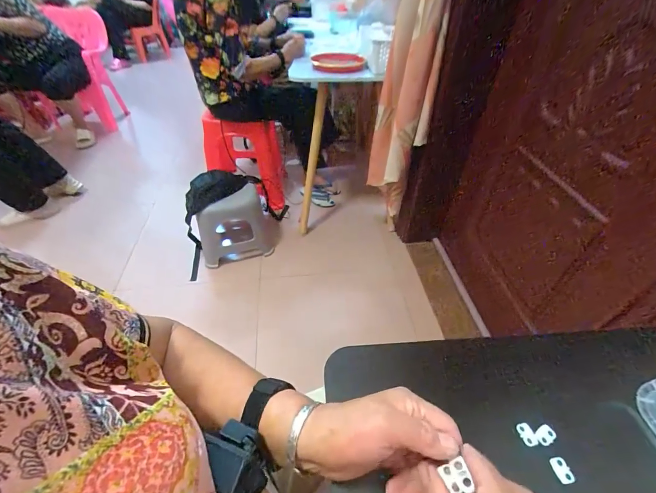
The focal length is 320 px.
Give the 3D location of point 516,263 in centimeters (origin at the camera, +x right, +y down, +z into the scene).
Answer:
(82.5, 7.6, 138.2)

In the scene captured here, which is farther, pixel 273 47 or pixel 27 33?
pixel 27 33

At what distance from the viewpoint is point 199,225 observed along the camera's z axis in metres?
1.348

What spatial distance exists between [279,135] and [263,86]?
1.286 ft

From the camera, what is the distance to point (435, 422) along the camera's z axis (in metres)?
0.243

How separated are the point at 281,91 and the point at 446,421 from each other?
168.7 centimetres

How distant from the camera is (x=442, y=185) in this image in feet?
4.398

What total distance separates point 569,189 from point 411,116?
639 mm

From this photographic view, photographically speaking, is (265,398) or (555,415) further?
(555,415)

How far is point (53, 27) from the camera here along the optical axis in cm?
193.1

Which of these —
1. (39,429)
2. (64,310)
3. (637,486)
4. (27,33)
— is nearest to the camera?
(39,429)

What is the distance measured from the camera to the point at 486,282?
1.468m

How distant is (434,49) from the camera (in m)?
0.938

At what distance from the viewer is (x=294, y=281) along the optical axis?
58.06 inches

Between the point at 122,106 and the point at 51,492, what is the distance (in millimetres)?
2850

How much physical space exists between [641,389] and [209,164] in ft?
5.559

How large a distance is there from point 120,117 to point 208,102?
141.0 centimetres

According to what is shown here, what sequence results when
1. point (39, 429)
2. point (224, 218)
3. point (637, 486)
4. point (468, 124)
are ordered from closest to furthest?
1. point (39, 429)
2. point (637, 486)
3. point (468, 124)
4. point (224, 218)

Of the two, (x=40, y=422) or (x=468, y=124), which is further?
(x=468, y=124)

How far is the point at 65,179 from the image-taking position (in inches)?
65.65

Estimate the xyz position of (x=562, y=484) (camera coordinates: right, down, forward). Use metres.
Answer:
(0.201, 0.204, 0.270)

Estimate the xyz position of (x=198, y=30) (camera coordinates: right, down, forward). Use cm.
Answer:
(-47.1, -78.2, 114.7)

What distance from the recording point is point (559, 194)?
3.892ft
